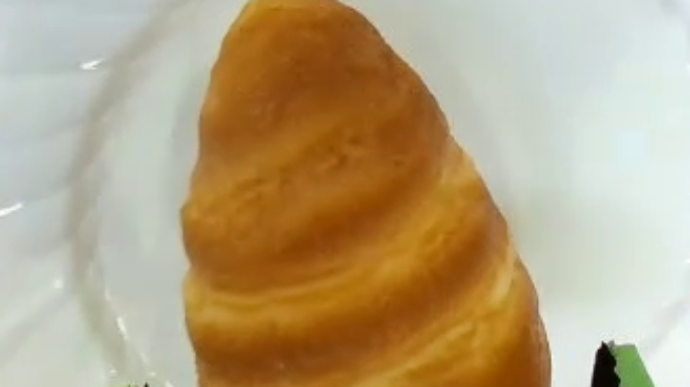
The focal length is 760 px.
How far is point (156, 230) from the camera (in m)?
0.15
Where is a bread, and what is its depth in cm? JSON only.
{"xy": [364, 318], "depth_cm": 12.2}
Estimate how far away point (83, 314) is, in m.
0.15
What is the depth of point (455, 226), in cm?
12.8
